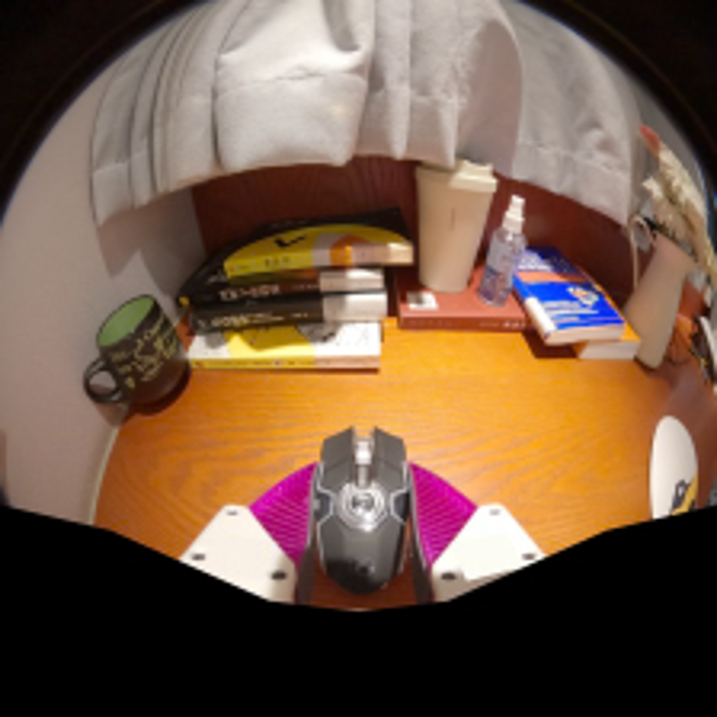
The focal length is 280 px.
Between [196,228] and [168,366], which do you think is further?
[196,228]

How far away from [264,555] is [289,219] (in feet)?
1.373

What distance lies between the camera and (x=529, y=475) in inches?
7.31

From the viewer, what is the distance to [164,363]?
225 millimetres

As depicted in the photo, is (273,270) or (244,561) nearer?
(244,561)

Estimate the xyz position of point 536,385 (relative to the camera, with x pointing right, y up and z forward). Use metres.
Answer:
(0.187, -0.030, 0.253)

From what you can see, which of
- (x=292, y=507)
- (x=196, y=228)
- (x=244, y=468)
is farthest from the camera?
(x=196, y=228)

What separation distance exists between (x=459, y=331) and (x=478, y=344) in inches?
1.12

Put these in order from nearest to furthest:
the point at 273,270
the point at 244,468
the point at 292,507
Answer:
the point at 292,507
the point at 244,468
the point at 273,270

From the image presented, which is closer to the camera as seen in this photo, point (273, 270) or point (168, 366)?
point (168, 366)

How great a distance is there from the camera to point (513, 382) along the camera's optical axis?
0.258 m

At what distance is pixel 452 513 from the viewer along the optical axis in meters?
0.094

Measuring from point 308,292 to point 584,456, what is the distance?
12.64 inches

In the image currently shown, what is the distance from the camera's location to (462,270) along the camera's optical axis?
0.308m

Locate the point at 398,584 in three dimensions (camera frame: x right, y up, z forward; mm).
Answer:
(26, -151, 138)

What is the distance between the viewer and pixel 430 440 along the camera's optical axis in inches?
8.65

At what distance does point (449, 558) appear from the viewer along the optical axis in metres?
0.067

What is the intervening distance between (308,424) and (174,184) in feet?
0.769

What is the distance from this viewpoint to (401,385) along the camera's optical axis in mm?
262

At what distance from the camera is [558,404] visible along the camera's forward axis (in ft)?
0.762

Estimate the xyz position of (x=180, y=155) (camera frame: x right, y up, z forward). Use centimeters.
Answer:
(-12.8, 14.6, 12.5)

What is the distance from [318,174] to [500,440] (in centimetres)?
39.7

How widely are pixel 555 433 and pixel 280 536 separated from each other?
24.9 centimetres
